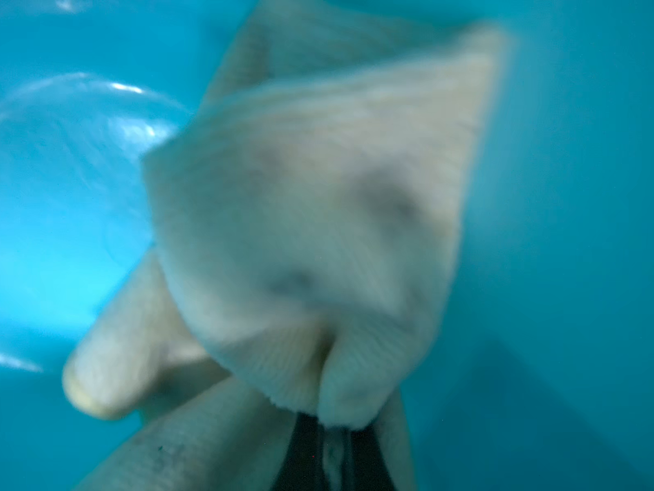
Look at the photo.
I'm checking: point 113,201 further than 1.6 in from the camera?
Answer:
yes
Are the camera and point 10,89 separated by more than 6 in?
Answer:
no
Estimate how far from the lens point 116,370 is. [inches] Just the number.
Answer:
3.6
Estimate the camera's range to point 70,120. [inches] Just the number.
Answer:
3.5
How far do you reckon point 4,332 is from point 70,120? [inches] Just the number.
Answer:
3.0
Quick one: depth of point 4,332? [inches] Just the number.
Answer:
4.0
